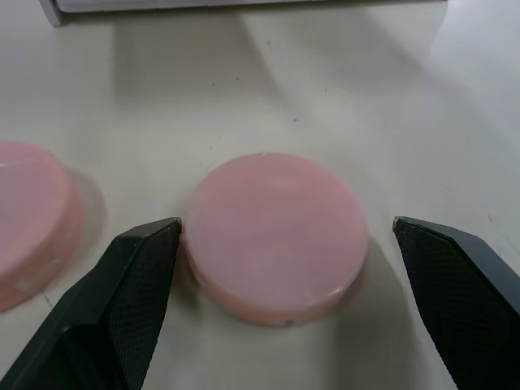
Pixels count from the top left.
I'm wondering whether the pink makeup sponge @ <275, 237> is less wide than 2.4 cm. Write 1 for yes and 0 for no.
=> 0
